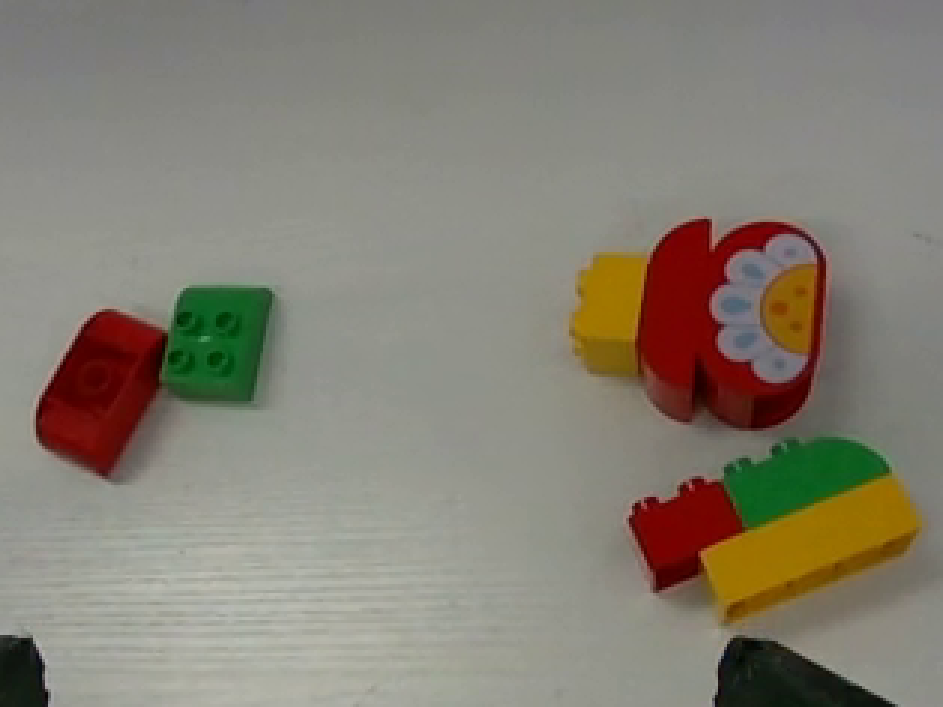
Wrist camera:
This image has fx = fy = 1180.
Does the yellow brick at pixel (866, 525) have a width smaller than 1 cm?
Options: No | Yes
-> No
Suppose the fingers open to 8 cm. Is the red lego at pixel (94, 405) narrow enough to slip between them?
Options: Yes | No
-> Yes
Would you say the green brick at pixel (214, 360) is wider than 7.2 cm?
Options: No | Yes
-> No
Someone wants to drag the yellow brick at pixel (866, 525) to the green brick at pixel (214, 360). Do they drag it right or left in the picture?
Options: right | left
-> left
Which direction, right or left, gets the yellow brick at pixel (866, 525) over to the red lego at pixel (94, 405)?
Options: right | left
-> left
